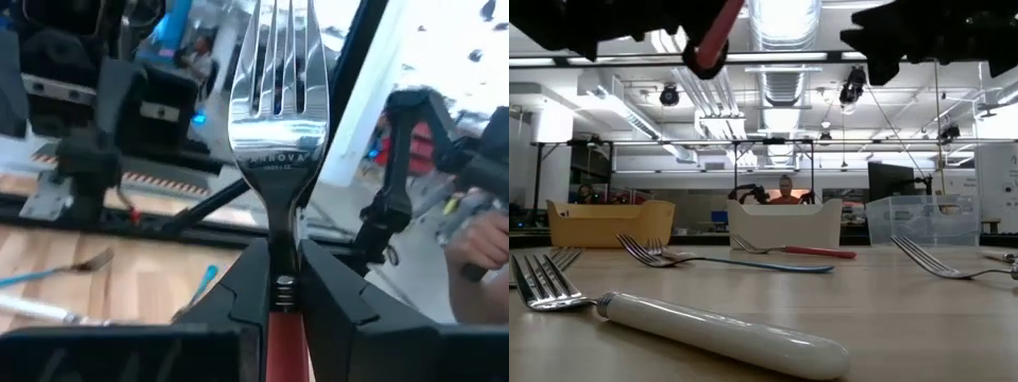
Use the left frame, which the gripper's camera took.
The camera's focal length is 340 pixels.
**how far past the red-handled fork @ (277, 159) is the point at (378, 254), depth-wise
Tell me briefly.**
About 67.8 centimeters further away.

**Estimate the real-world distance between the red-handled fork @ (277, 159) and the point at (378, 254). Tell me briefly.**
Around 74.6 centimeters, point to point.

**The point at (171, 275) nearer to the lens than the point at (144, 122)? Write 1 for yes and 0 for no.**
0

**Which is nearer to the camera, would you say: the point at (117, 311) or the point at (491, 47)? Answer in a sentence.**
The point at (117, 311) is in front.

**The point at (30, 213) — depth? Tell me briefly.**
Maybe 50.3 centimeters.

**Tell me the distance between the camera and the point at (7, 256). Tell me briefly.**
Depth: 43.7 centimeters.

**how far between the point at (171, 275) and the point at (117, 311)
Answer in a sentence.**
I'd say 11.0 centimeters.

